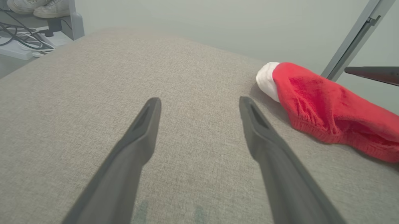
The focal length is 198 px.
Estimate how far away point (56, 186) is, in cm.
15.7
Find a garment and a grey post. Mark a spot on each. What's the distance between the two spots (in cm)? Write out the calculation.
Garment: pixel (328, 116), depth ≈ 23.5 cm
Grey post: pixel (379, 4), depth ≈ 57.4 cm
Offset in the image plane ≈ 48.1 cm
Depth offset = 57.4 - 23.5 = 33.9 cm
Straight-line distance = √(offset in the image plane² + depth offset²) = √(48.1² + 33.9²) = 58.8 cm
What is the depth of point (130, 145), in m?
0.073
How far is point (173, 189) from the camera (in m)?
0.172
